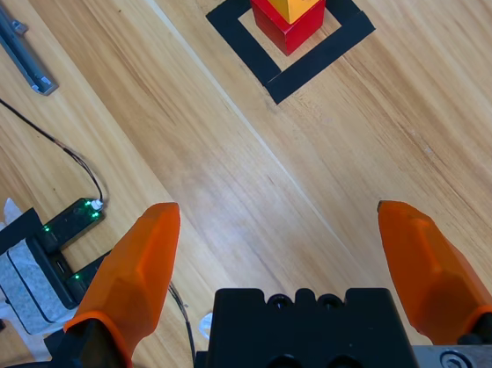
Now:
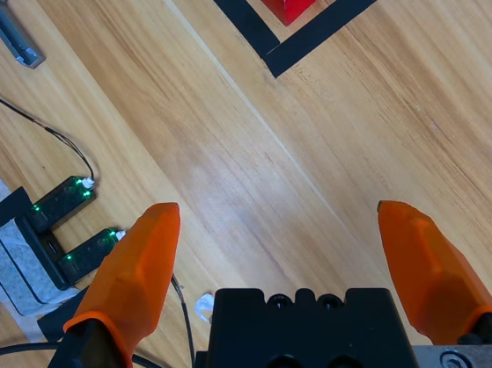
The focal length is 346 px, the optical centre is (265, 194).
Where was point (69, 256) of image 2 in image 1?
[76, 276]
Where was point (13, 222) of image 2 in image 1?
[24, 242]
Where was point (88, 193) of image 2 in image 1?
[97, 214]
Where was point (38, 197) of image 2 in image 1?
[48, 218]
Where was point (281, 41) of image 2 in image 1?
[282, 70]
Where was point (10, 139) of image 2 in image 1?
[22, 162]
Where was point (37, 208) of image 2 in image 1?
[47, 229]
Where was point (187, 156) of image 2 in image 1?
[193, 179]
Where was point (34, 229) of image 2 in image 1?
[44, 249]
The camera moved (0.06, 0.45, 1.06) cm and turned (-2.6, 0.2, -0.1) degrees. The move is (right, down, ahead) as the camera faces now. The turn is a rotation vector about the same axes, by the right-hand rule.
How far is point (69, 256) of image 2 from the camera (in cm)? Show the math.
Same point in image 1: (76, 276)
Lens distortion: small
Corrected for the turn = (76, 276) rotated by (2.6, -0.2, 0.1) degrees = (76, 259)
Disparity in x = 76 - 69 = 7 px, too small to triangulate
Depth ~ 27.9 cm
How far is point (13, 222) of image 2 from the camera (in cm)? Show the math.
Same point in image 1: (24, 242)
Lens distortion: small
Corrected for the turn = (24, 242) rotated by (2.6, -0.2, 0.1) degrees = (23, 226)
Disparity in x = 23 - 13 = 10 px
Pixels from centre = 23 - 265 = -242 px
Depth = (focal length * move right - pixels from centre * move ahead) / disparity = (346 * 0.06 - (-242) * 1.06) / 10 = (20.76 - (-256.52)) / 10 = 277.28 / 10 = 27.7 cm
